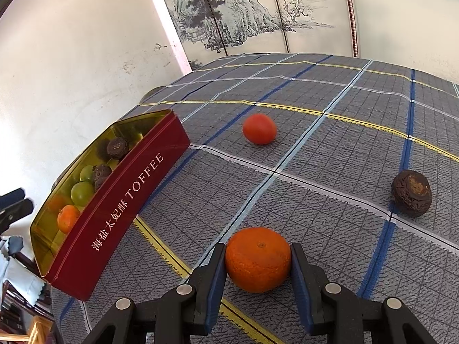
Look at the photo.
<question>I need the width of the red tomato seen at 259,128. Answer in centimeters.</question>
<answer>4</answer>
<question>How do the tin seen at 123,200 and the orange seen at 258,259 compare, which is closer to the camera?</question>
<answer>orange</answer>
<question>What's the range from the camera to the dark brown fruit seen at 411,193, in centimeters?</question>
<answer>11</answer>
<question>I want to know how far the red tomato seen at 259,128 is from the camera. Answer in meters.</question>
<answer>0.20</answer>
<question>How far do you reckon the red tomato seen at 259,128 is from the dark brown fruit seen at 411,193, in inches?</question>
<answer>6</answer>
